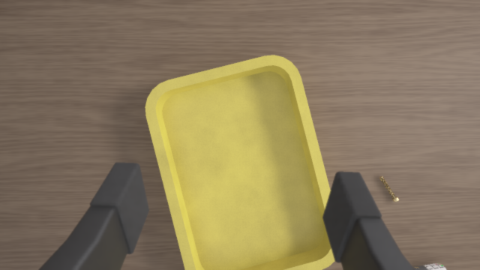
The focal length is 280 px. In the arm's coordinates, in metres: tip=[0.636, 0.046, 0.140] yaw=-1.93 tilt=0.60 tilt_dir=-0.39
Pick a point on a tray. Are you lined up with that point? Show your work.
Tray: pixel (241, 167)
Where the gripper would land if lowered vertically: (234, 160)
Gap right in the picture ~ 0.007 m
Gap up in the picture ~ -0.006 m
Picture right, in the arm's axes = (cos(yaw), sin(yaw)) = (cos(-1.93), sin(-1.93)) = (-0.352, -0.936)
Picture up, in the arm's axes = (-sin(yaw), cos(yaw)) = (0.936, -0.352)
Move = gap right * picture right + gap up * picture up = 0.007 * (-0.352, -0.936) + (-0.006) * (0.936, -0.352) = (-0.008, -0.004) m
Goal = tip + move = (0.636, 0.046) + (-0.008, -0.004) = (0.628, 0.042) m
Length of the move = sqrt((-0.008)**2 + (-0.004)**2) = 0.009 m
Lined up (within 0.02 m)? 0.009 < 0.02, so yes
